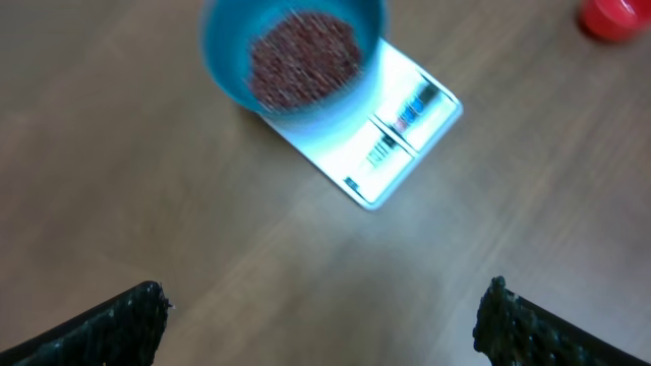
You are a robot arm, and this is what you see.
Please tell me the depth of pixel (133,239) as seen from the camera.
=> 387 millimetres.
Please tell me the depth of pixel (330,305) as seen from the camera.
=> 343 millimetres.
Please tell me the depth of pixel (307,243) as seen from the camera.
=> 358 millimetres.
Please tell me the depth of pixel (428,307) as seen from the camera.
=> 330 millimetres.
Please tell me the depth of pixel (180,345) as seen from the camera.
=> 357 millimetres.
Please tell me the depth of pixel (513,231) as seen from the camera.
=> 332 millimetres.
